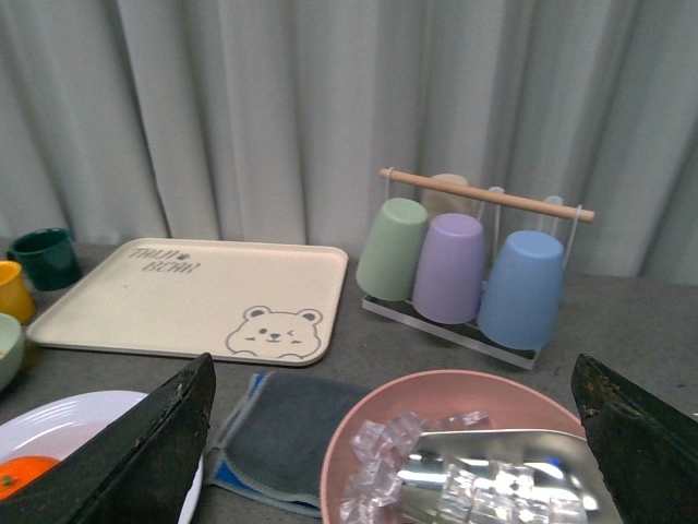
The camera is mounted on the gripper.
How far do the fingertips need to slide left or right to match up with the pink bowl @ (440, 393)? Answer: 6.6cm right, roughly.
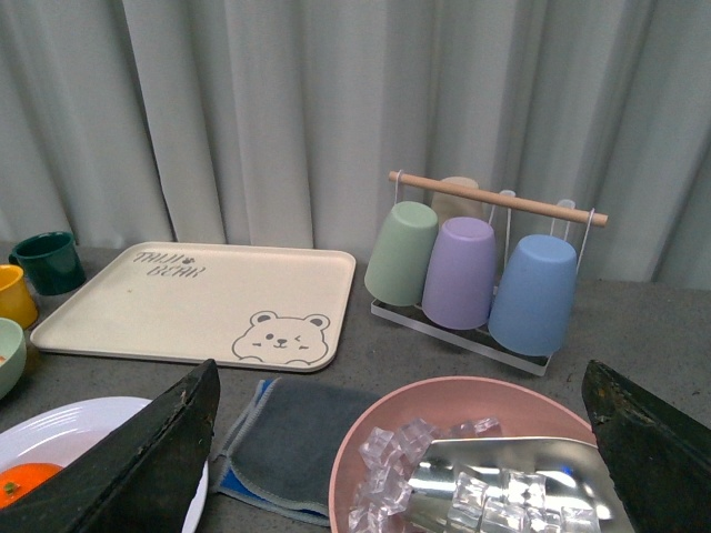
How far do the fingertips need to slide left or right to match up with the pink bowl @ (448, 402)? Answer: 6.6cm right, roughly.
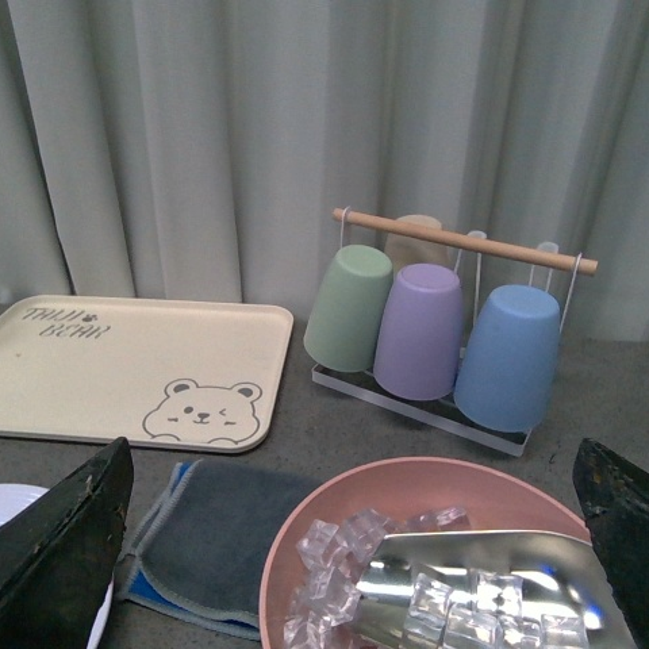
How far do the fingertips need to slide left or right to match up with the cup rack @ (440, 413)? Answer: 12.8cm right, roughly.
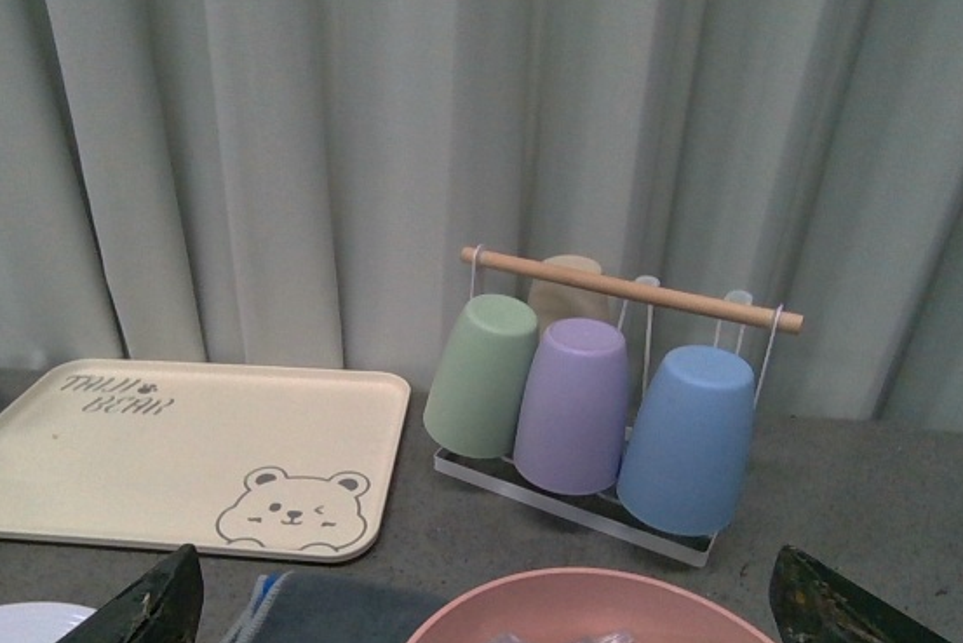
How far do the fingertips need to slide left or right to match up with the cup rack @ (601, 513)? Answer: 13.1cm right, roughly.
